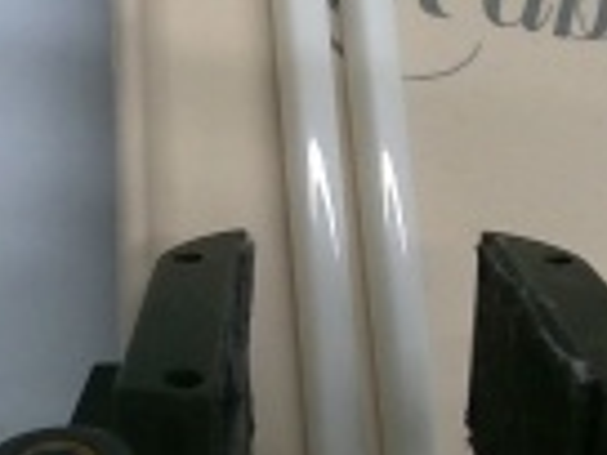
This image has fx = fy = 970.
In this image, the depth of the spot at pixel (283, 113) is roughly 0.127 m.
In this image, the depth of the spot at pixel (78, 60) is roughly 0.125 m.
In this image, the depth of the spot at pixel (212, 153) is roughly 0.122 m.
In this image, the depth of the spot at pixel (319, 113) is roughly 0.126 m.
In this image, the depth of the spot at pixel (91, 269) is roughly 0.115 m.
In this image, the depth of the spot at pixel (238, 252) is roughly 0.099 m.
